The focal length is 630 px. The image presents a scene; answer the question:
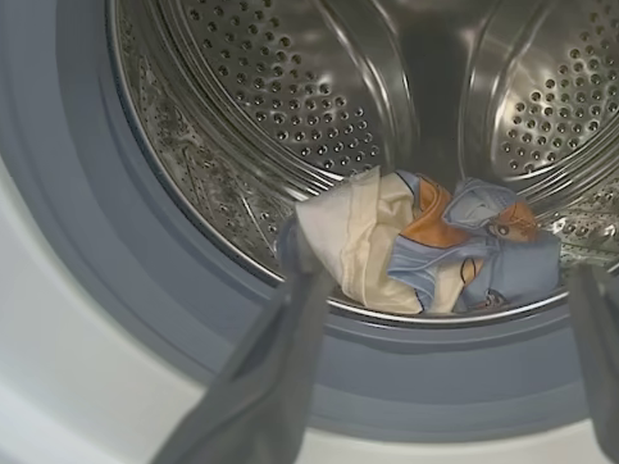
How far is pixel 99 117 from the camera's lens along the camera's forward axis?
0.961ft

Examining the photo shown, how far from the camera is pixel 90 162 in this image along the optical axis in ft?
0.904

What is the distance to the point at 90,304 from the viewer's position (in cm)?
30.6

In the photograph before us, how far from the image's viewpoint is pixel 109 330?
1.032ft

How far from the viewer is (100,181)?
0.283m

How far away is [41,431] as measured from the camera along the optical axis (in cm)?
33.3

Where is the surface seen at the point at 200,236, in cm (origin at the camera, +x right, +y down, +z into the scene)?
(-5.3, 0.2, 34.3)

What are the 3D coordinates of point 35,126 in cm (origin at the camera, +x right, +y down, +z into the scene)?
(-9.8, -3.9, 25.7)

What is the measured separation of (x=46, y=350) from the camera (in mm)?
316

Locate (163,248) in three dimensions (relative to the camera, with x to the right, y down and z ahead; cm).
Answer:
(-6.5, 0.7, 31.3)

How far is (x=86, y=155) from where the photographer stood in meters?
0.274

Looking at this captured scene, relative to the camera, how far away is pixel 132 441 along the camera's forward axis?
339mm
